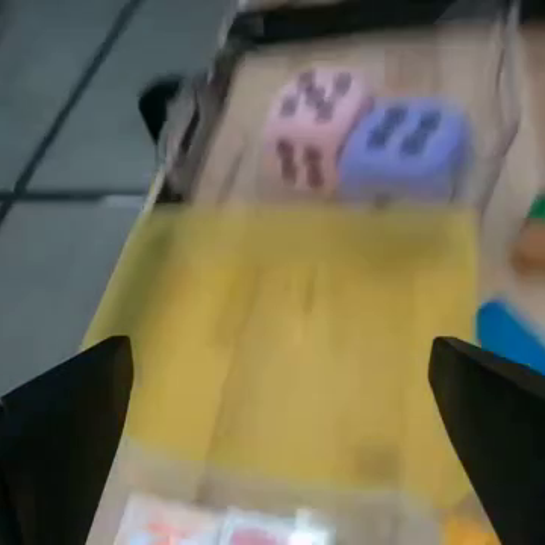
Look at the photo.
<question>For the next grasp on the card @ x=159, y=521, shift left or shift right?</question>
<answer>left</answer>
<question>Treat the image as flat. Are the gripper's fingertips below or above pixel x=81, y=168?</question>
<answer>below</answer>
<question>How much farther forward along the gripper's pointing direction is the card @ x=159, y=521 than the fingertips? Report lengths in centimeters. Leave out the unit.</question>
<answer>14</answer>
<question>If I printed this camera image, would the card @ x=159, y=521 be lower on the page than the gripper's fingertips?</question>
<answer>yes</answer>
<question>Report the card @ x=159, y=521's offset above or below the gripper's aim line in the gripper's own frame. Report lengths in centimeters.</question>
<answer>down 19</answer>
